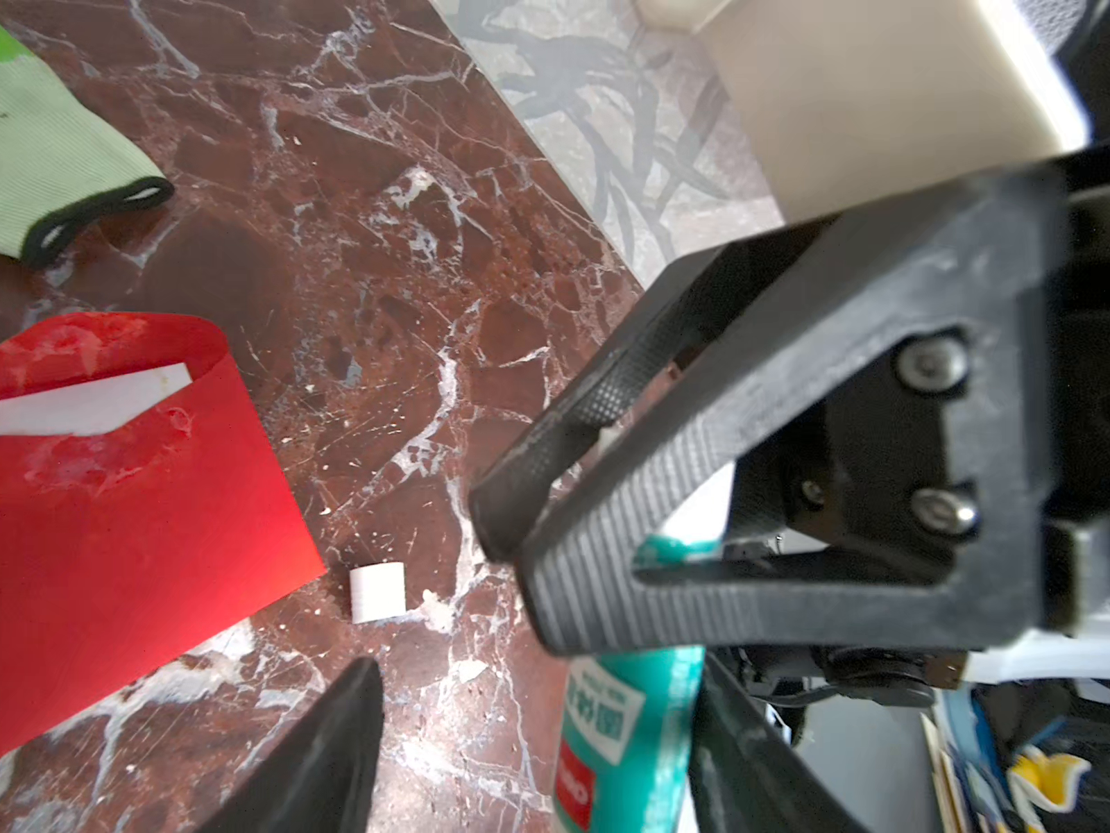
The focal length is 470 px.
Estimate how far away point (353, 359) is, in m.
0.27
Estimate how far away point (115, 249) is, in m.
0.21
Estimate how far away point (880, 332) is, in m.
0.06
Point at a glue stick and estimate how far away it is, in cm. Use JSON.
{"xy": [626, 728], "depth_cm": 7.7}
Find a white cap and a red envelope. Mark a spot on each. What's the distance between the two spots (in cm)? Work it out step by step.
White cap: pixel (377, 591), depth ≈ 21.3 cm
Red envelope: pixel (84, 518), depth ≈ 17.3 cm
Gap in the image plane ≈ 10.4 cm
Depth gap = 21.3 − 17.3 = 4.0 cm
Straight-line distance = √(gap in the image plane² + depth gap²) = √(10.4² + 4.0²) = 11.1 cm
